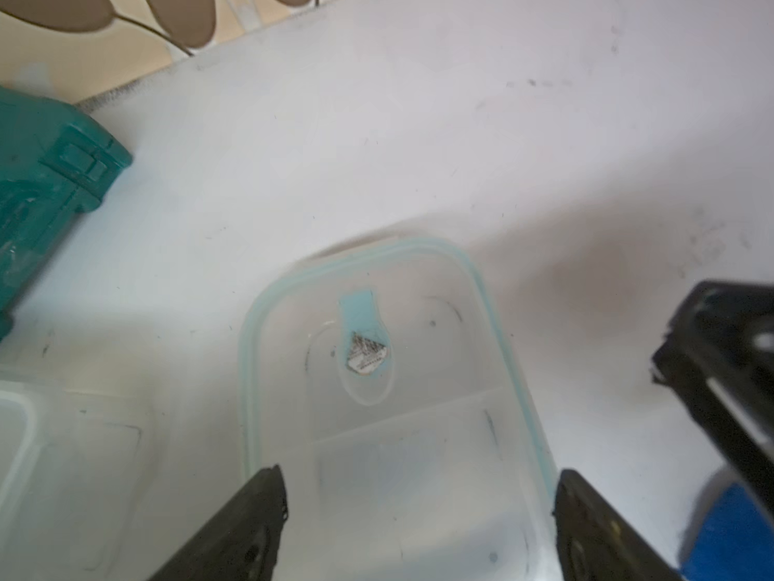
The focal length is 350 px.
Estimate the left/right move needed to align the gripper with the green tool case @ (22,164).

Estimate: 12.4in to the left.

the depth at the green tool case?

Maybe 10.8in.

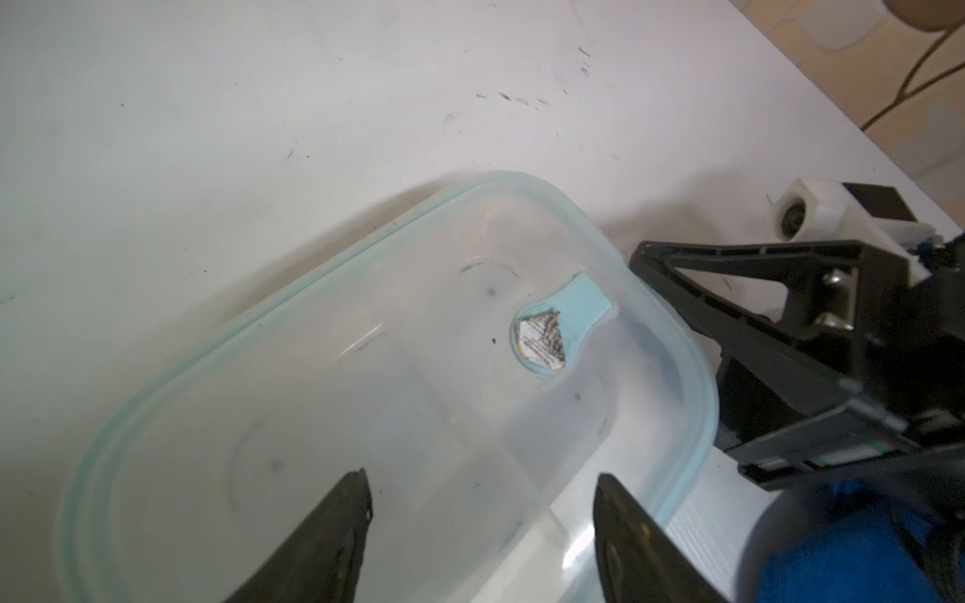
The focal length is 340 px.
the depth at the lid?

Maybe 7.3in.

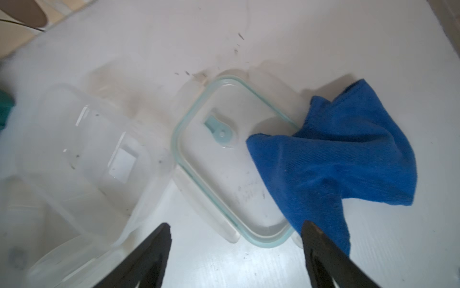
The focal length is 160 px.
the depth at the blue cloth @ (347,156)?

Maybe 6.8in.

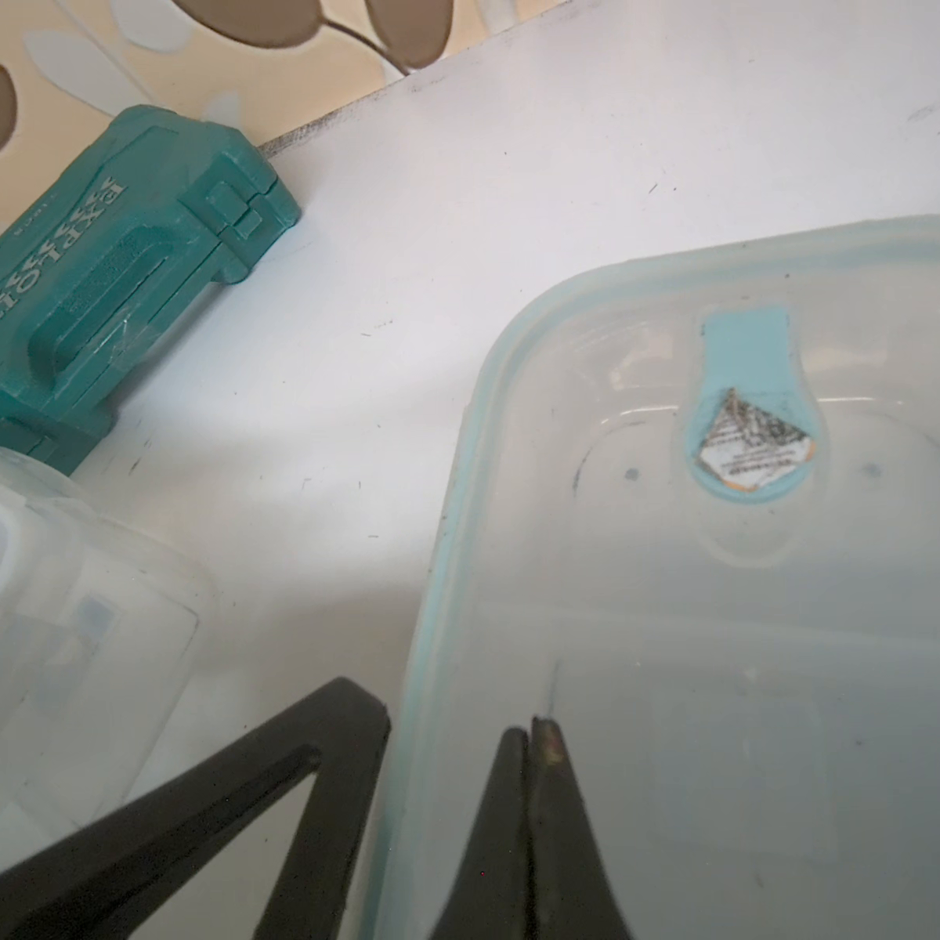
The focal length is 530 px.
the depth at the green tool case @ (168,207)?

Maybe 12.2in.

